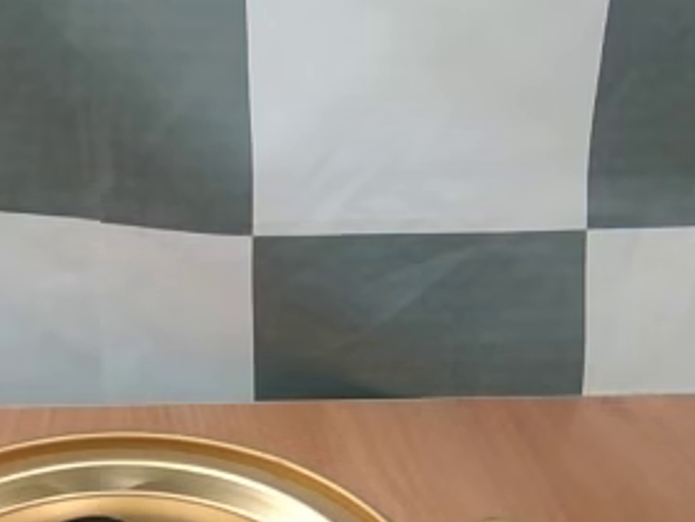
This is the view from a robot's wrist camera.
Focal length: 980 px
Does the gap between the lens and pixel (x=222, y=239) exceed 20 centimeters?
yes
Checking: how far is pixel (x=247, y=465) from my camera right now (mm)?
284 millimeters
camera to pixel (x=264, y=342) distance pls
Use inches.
18.3 inches
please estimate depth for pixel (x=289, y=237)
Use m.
0.453 meters
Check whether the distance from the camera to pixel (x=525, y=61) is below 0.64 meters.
yes
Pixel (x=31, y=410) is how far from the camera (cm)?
43.8 centimeters
